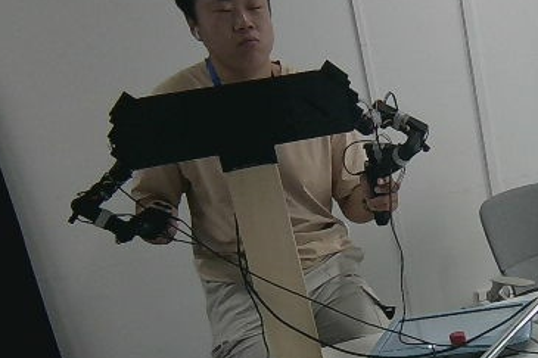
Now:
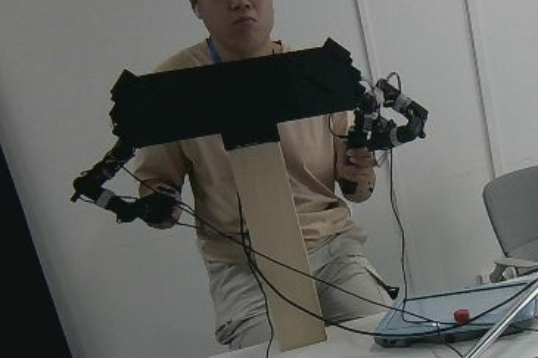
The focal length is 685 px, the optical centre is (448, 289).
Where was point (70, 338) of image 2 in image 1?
[66, 356]
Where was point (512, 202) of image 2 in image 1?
[509, 220]
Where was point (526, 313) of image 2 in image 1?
[522, 334]
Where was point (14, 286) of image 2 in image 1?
[10, 305]
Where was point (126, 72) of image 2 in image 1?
[125, 95]
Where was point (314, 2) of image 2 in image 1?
[312, 23]
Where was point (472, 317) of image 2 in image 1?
[468, 339]
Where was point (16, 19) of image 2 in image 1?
[16, 40]
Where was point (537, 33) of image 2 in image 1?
[533, 53]
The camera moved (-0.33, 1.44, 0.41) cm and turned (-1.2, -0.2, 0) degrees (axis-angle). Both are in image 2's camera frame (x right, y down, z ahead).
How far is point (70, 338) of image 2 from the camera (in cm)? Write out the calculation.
Match in image 1: (66, 356)
Lens distortion: small
Corrected for the turn = (66, 356) rotated by (1.2, 0.2, 0) degrees = (70, 341)
Parallax in y = 341 - 338 = 3 px, too small to triangulate
Depth: about 240.3 cm
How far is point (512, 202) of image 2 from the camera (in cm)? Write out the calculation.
Match in image 1: (509, 220)
Lens distortion: small
Corrected for the turn = (509, 220) rotated by (1.2, 0.2, 0) degrees = (512, 205)
Parallax in y = 205 - 202 = 3 px, too small to triangulate
Depth: about 233.2 cm
